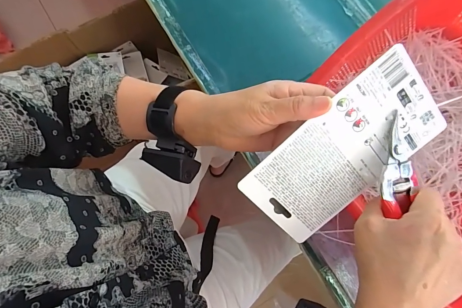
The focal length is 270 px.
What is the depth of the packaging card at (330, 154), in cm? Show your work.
Edge pixels: (274, 223), (427, 86)
True span: about 19.1 cm
Span in pixels = sqrt((427 - 274)^2 + (223 - 86)^2) = 205 px
Depth = focal length * true span / span in pixels = 270 * 19.1 / 205 = 25.2 cm
